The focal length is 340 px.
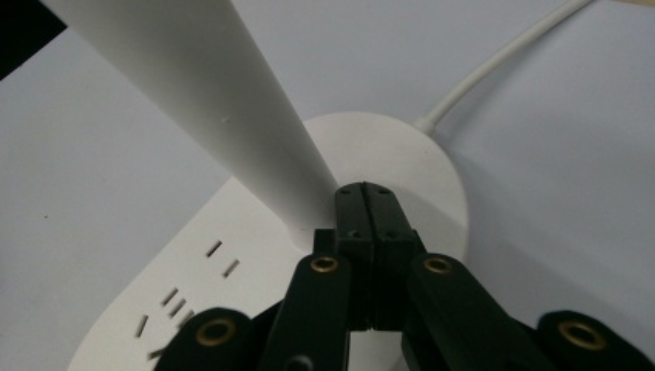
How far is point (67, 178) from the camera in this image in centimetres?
24.0

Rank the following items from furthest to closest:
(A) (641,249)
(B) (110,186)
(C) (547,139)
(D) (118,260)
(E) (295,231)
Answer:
(B) (110,186)
(D) (118,260)
(C) (547,139)
(A) (641,249)
(E) (295,231)

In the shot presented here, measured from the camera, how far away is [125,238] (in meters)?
0.194

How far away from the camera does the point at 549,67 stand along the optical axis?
159 millimetres

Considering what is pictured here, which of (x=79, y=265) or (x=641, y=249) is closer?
(x=641, y=249)

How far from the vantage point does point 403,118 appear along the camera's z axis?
172 mm

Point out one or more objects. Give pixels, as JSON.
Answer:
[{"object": "white cord", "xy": [492, 62]}]

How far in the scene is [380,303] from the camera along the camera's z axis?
0.076m

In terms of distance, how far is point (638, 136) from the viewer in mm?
132

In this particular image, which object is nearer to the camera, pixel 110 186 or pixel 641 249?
pixel 641 249

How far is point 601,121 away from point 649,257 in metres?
0.058

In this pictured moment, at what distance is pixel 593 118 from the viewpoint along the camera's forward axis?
14.1 cm

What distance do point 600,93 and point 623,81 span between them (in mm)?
11

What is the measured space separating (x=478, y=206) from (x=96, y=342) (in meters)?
0.162

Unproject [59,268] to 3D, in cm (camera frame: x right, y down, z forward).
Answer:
(-16.1, 5.0, 20.0)

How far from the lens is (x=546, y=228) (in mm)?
127

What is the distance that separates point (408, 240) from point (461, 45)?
152 mm

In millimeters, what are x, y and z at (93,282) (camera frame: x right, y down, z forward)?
(-131, 54, 186)
